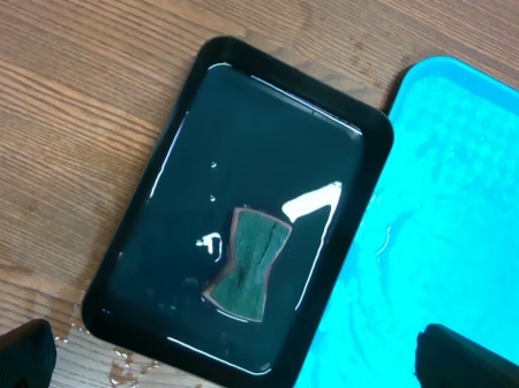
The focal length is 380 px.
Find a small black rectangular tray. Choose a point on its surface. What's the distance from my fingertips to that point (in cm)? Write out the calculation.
Where the fingertips would meet: pixel (233, 340), depth ~ 9.5 cm
Small black rectangular tray: pixel (260, 179), depth ~ 35.2 cm
Ahead = object depth - fingertip depth = 35.2 - 9.5 = 25.7 cm
Right of the fingertips ~ 2.2 cm
Down from the fingertips ~ -6.1 cm
Total distance = sqrt(ahead**2 + right**2 + down**2) = sqrt(25.7**2 + 2.2**2 + (-6.1)**2) = 26.5 cm
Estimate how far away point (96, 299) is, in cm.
32.0
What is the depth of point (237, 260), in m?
0.328
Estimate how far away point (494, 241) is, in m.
0.385
